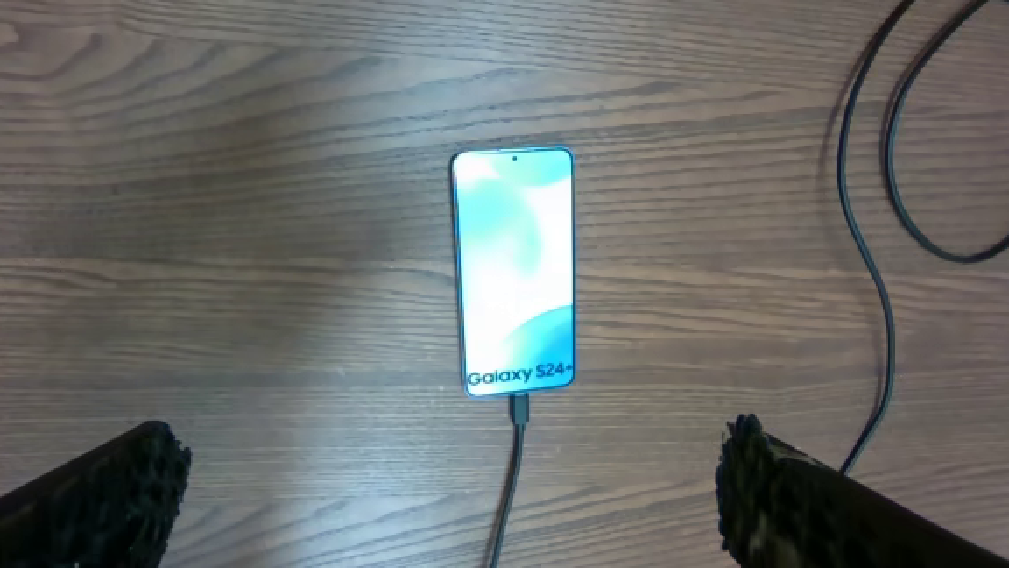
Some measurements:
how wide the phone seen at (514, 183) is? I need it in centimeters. 7.4 centimeters
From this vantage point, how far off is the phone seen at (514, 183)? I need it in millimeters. 345 millimeters
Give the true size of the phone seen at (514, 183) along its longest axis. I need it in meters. 0.155 meters
